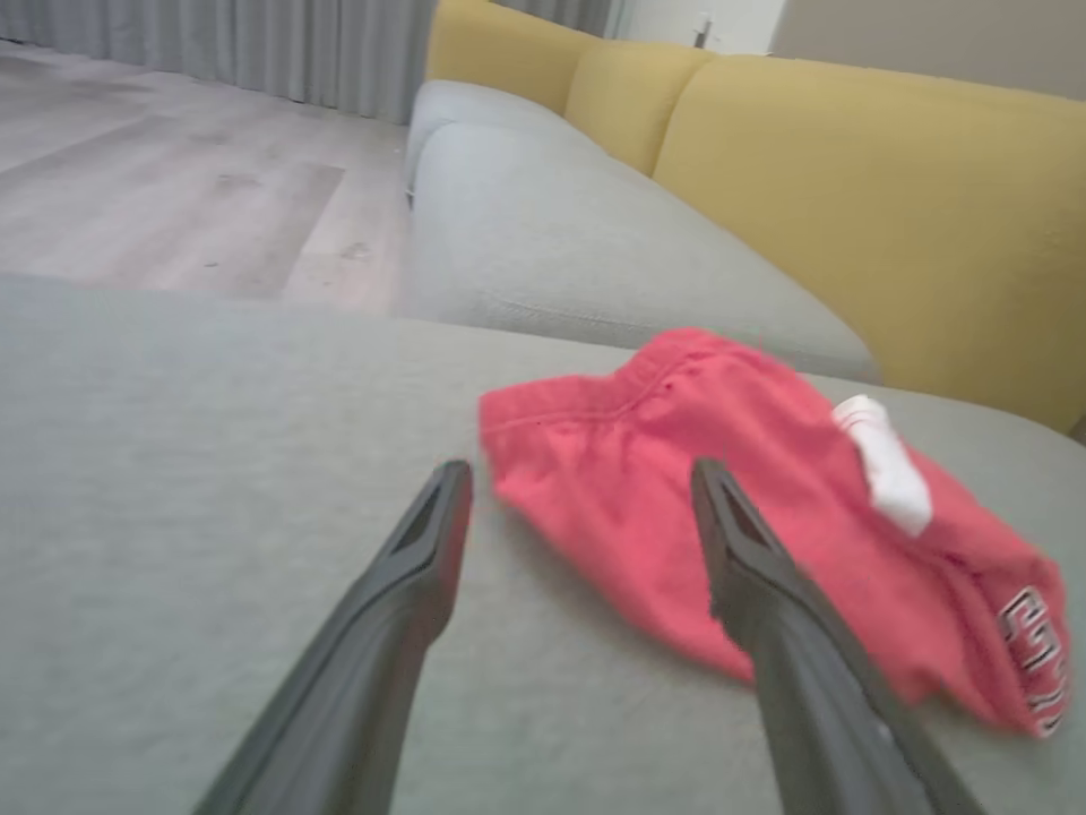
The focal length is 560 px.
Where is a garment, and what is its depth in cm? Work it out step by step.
Pixel: (947, 595)
Opposite edges: (481, 400), (1068, 651)
Size in pixels = sqrt((1068 - 481)**2 + (651 - 400)**2) = 638 px
True size ~ 22.1 cm
Distance = focal length * true size / size in pixels = 560 * 22.1 / 638 = 19.4 cm
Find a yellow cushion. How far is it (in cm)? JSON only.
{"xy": [988, 216], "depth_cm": 64.2}
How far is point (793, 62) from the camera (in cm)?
111.6
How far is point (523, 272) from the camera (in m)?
0.57
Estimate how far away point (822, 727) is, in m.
0.06
